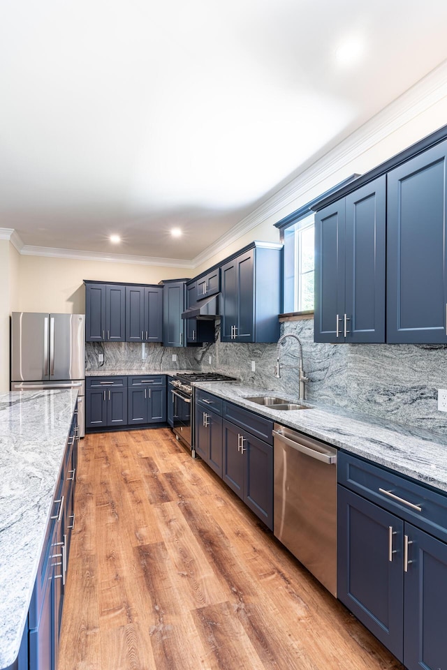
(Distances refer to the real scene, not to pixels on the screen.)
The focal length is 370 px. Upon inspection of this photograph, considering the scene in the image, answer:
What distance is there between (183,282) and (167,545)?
416 cm

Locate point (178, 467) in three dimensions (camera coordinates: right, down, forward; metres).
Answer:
(-0.50, 1.46, 4.05)

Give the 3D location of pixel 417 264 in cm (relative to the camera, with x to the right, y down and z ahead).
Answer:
(94, -34, 178)

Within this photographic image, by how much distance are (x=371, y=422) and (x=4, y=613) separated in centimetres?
203

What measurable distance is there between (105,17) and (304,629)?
3.05 metres

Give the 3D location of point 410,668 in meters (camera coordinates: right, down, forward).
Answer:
(0.72, 1.28, 1.42)

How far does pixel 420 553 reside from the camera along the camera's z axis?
1.38 m

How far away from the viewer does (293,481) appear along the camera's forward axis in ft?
7.36

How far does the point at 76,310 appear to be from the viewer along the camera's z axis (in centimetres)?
604

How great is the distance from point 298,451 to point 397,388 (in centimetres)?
72

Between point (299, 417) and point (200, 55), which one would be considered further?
point (299, 417)

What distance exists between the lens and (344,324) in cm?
226

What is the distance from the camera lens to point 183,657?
1.64 metres

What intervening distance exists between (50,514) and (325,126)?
2735 millimetres

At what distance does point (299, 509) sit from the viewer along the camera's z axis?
2.18 meters

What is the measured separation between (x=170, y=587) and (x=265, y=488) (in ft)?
2.81

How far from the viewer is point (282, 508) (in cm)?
237

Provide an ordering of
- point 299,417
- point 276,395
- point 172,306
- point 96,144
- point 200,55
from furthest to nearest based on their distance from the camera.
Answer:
point 172,306, point 276,395, point 96,144, point 299,417, point 200,55

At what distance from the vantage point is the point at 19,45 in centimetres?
188

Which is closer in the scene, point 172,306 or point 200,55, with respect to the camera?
point 200,55

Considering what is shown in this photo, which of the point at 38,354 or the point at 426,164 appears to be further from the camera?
the point at 38,354

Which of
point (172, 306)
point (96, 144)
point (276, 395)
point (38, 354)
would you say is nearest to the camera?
point (96, 144)

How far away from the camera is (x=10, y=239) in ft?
16.4
